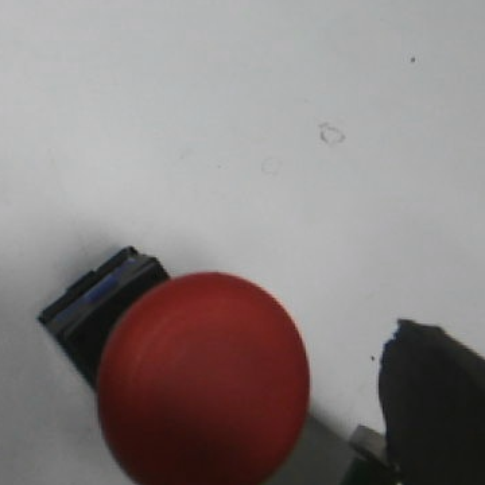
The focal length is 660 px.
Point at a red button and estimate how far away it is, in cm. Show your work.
Location: (202, 383)
Edge pixels: (97, 389), (307, 389)
Size in the image = 307 − 97 = 210 px
Physical size ≈ 3.8 cm
Depth = focal length × physical size / size in the image = 660 × 3.8 / 210 = 11.9 cm
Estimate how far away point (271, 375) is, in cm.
11.8
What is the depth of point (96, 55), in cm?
18.8
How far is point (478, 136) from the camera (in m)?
0.233
